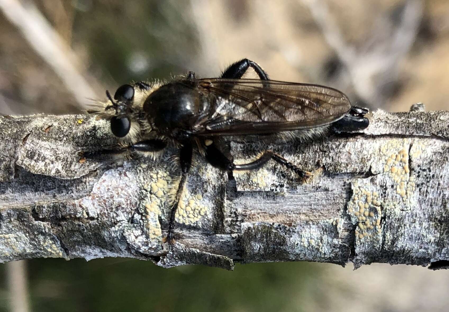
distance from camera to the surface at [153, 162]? Its depth is about 3.1 cm.
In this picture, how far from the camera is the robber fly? The robber fly sits about 3.5 cm away.
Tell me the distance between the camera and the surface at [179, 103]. Approximately 3.5 cm.
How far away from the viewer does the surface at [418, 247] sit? 2.7 cm from the camera.
